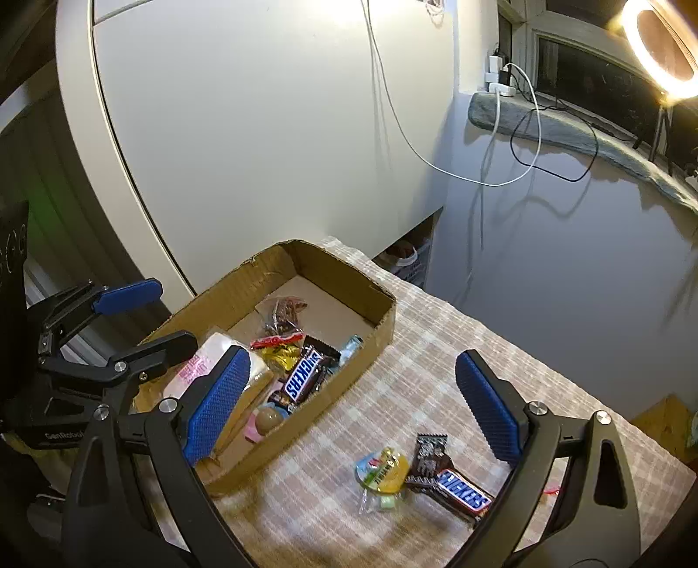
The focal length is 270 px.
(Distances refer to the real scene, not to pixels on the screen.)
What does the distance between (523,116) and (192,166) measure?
581 mm

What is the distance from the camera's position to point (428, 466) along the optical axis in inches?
6.88

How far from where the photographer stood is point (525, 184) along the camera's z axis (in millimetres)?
483

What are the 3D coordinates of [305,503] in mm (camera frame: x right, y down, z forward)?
(-39, 193, 166)

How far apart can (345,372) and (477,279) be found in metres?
0.663

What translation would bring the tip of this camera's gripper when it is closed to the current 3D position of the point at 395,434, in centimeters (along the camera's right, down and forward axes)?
(4.0, 10.6, 8.1)

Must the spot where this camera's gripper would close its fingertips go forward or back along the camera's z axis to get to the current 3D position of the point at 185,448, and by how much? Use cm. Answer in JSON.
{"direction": "back", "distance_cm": 7.6}

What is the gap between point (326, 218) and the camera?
41.8cm

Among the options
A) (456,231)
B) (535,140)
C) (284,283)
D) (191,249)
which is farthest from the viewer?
(456,231)

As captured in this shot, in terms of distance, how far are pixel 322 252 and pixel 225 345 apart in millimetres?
146

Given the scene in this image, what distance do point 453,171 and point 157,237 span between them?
0.648 meters

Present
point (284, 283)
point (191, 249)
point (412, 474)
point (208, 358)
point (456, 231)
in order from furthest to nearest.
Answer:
point (456, 231), point (284, 283), point (191, 249), point (208, 358), point (412, 474)

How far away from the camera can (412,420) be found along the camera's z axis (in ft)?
0.715

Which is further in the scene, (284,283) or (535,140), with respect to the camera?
(535,140)

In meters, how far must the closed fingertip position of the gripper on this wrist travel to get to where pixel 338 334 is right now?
0.162

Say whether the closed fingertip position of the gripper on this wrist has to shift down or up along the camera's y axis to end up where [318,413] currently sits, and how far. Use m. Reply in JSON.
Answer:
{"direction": "down", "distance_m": 0.087}

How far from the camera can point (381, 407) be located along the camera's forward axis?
0.231 m

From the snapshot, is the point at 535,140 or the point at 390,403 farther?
the point at 535,140

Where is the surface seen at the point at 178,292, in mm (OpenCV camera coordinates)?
(-210, 19, 278)

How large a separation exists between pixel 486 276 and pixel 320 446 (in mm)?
676

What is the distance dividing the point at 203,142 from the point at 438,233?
0.689 m

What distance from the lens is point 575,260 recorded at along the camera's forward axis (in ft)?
1.519

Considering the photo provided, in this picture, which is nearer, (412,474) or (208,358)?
(412,474)

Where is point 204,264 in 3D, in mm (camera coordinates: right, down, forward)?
(-182, -15, 299)

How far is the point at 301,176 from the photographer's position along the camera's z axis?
34.2cm

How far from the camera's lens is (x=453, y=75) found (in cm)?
44.0

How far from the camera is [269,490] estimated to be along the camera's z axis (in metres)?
0.173
